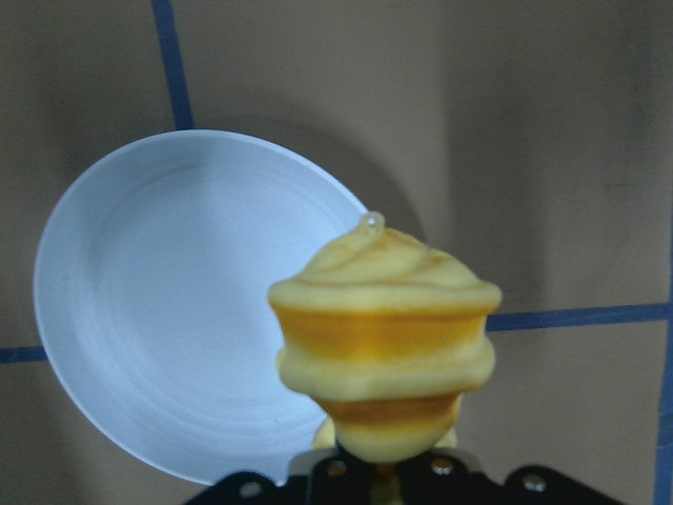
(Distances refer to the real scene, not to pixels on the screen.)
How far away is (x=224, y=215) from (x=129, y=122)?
0.068 metres

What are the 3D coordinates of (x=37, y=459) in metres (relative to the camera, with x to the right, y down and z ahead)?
(-0.202, 0.139, 0.326)

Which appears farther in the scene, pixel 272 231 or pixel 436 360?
pixel 272 231

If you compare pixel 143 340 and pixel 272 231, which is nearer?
pixel 272 231

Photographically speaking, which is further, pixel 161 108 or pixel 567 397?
pixel 567 397

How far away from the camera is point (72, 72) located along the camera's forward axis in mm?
250

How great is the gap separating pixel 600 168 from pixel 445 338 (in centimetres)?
16.8

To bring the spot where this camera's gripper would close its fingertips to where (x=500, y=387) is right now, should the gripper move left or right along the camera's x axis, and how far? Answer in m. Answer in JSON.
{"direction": "right", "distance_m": 0.080}

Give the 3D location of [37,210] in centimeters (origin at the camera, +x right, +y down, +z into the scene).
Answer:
(-16.9, -2.3, 27.4)

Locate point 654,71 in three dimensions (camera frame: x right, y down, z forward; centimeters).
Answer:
(14.6, -8.4, 22.4)

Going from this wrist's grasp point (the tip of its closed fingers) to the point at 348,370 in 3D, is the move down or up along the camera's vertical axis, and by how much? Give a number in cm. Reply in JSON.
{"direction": "up", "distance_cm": 2.9}

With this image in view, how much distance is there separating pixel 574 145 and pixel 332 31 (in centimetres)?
12.9

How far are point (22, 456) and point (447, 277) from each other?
0.338m

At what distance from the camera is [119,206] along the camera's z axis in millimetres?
255

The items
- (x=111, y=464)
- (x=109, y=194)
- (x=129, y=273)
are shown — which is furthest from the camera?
(x=111, y=464)

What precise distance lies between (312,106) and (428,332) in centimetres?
15.8

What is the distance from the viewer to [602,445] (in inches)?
11.10

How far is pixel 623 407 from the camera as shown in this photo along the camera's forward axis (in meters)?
0.274

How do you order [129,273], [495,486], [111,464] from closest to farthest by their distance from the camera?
[495,486] < [129,273] < [111,464]

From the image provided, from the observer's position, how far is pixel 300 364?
12.2 centimetres

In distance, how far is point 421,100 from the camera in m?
0.237

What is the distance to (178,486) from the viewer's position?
0.321 metres

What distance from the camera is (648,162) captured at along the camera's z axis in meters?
0.236

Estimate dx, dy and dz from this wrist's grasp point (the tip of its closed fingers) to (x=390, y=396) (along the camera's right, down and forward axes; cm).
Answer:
(0.1, -2.3, -4.4)

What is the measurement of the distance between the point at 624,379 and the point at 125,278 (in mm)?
283

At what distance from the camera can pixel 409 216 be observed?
0.254m

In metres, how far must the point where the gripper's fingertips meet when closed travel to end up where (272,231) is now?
0.131
